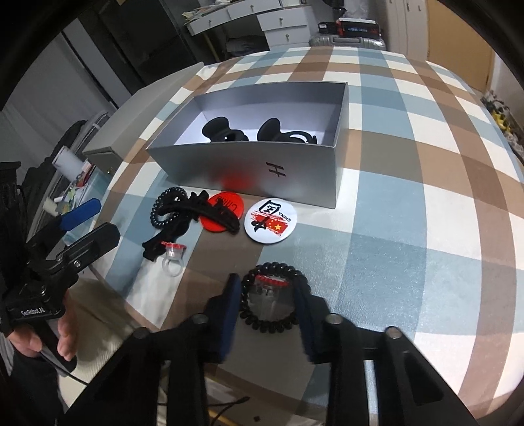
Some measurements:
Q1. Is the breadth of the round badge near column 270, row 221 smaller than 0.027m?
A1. no

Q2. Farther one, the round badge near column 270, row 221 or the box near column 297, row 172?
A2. the round badge

